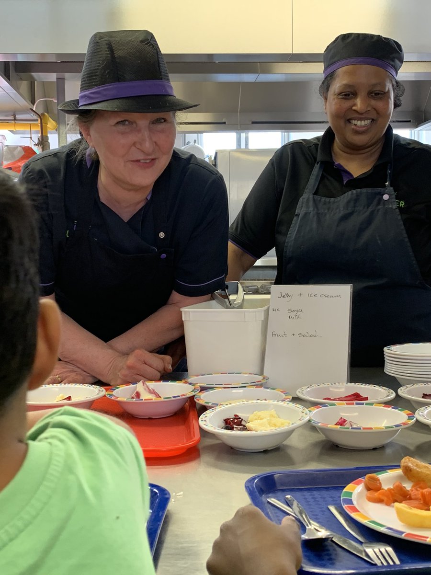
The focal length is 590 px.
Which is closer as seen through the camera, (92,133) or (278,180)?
(92,133)

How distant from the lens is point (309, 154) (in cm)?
217

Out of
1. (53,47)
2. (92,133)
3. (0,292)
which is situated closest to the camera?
(0,292)

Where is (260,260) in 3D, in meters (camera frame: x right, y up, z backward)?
(0.33, 0.20, -4.27)

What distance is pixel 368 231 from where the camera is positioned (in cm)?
196

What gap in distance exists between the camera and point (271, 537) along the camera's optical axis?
0.70 metres

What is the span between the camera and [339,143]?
6.85 ft

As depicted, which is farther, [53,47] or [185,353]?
[53,47]

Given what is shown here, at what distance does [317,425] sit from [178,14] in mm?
2224

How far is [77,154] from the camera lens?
1790mm

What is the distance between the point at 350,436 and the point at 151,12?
229cm

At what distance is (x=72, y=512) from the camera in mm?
446

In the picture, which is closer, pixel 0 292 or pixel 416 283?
pixel 0 292

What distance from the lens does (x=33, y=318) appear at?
46cm

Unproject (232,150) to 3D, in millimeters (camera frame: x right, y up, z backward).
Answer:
(134, 1052, -4504)

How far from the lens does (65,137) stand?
141 inches

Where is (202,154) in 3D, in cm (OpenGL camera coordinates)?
(-10, 105, -461)

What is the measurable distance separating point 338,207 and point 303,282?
0.93ft

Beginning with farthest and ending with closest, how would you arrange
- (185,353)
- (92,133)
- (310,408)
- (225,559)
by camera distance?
1. (185,353)
2. (92,133)
3. (310,408)
4. (225,559)

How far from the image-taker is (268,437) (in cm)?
108

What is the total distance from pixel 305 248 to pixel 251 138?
340cm

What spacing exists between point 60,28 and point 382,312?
6.41ft

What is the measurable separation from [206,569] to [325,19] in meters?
2.63
